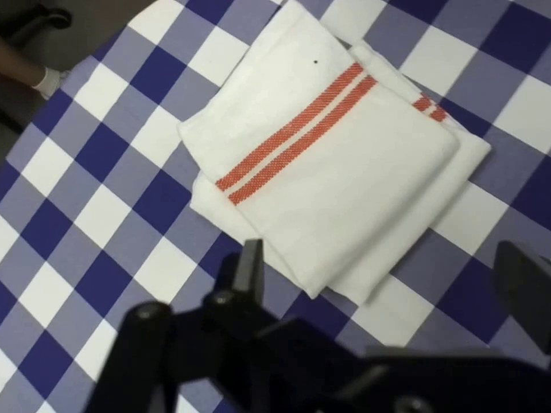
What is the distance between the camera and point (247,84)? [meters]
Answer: 0.360 m
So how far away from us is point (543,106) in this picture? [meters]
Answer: 0.291 m
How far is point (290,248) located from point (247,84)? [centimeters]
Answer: 14.5 cm
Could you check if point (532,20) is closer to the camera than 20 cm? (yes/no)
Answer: no
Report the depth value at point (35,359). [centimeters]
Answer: 39.0 cm
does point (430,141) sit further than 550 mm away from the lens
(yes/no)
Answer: no
